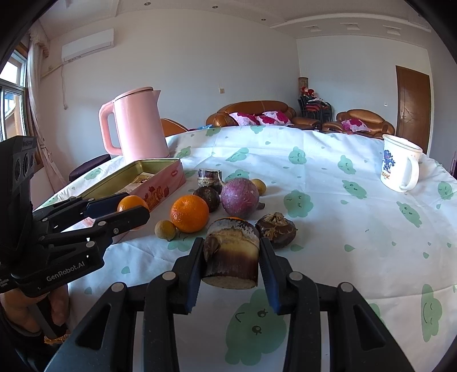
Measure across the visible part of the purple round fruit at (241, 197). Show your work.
True span ≈ 4.6 cm
Edges: (221, 193), (258, 201)
Apparent span = √((258 - 221)² + (201 - 193)²) = 38 px
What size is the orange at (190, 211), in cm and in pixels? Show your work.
True span ≈ 4.6 cm
Edges: (177, 228), (202, 199)
Apparent span = √((202 - 177)² + (228 - 199)²) = 38 px
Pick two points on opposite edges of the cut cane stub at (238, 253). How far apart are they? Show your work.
True span ≈ 3.2 cm
Edges: (203, 252), (258, 254)
Apparent span = √((258 - 203)² + (254 - 252)²) = 55 px
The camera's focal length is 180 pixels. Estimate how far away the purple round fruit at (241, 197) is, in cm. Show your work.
Distance = focal length × true span / apparent span = 180 × 4.6 / 38 = 21.8 cm
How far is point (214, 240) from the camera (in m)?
0.10
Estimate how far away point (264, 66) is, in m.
2.89
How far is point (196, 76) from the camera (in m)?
2.29
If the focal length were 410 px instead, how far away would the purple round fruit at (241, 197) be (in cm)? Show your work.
Distance = focal length × true span / apparent span = 410 × 4.6 / 38 = 49.6 cm
